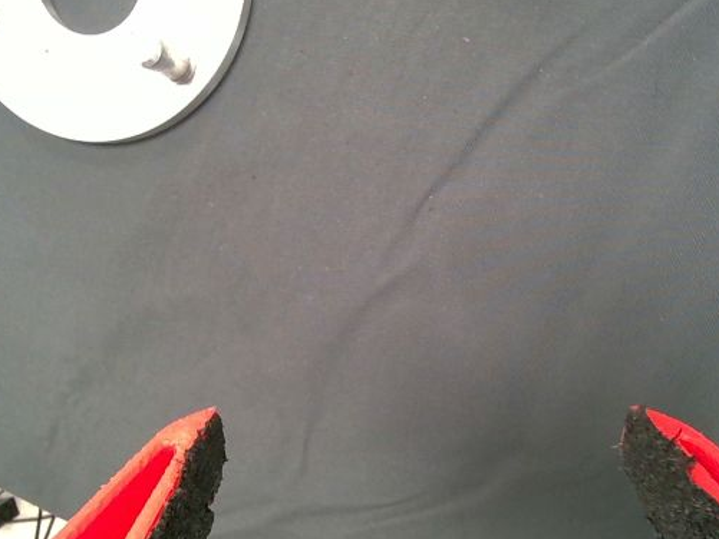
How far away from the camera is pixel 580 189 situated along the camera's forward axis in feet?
0.689

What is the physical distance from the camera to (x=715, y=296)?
0.671 feet

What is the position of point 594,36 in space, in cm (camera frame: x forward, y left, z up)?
(20.5, -8.7, 8.6)

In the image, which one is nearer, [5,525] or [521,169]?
[521,169]

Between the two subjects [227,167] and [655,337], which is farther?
[227,167]

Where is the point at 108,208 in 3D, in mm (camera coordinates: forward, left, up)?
(244, 109, 26)

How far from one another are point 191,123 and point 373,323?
11.2cm

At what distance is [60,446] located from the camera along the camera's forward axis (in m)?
0.259

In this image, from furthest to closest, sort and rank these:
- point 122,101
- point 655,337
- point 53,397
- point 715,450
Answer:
point 53,397, point 122,101, point 655,337, point 715,450

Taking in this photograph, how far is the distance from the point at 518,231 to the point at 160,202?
0.149 metres

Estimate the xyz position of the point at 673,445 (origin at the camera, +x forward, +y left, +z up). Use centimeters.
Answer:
(8.2, -4.9, -2.7)

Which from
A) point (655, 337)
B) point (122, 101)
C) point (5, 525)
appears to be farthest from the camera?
point (5, 525)

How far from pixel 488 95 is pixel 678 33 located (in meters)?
0.070

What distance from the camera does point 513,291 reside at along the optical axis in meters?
0.218

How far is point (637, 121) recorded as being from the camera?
8.06 inches

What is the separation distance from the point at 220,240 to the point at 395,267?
0.075 metres

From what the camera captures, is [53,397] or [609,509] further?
[53,397]

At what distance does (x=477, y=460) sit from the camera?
0.226 m

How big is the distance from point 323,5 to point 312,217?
0.270 ft

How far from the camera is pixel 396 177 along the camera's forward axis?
22.2 centimetres

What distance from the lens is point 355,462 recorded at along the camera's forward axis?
9.29 inches

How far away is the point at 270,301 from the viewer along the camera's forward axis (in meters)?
0.235

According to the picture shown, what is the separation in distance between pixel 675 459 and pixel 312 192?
173 millimetres
